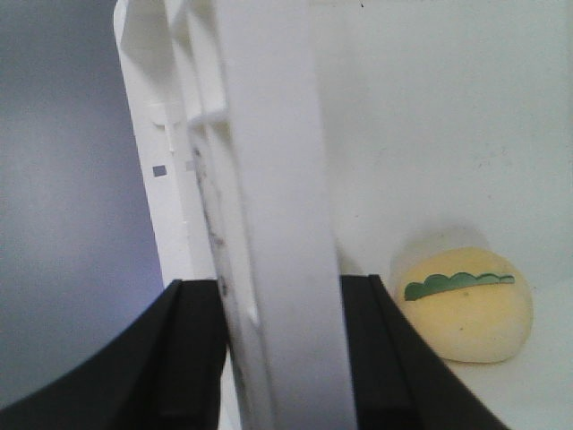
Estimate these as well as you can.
- the surface at <274, 193> camera range (cm): 6.4
- the surface at <455, 317> z distance from camera (cm): 27.5
- sensor-to-surface at <196, 157> distance (cm): 12.9
- farther one between the surface at <418, 16> and the surface at <278, 275>: surface at <418, 16>
- less depth (the surface at <509, 98> vs the surface at <149, 91>): surface at <149, 91>
- the surface at <278, 275> → the surface at <274, 193> length (cm): 1.2
- range the surface at <509, 98> to the surface at <196, 157> (cm): 32.3
- d(the surface at <149, 91>, the surface at <455, 317>) (cm): 24.1
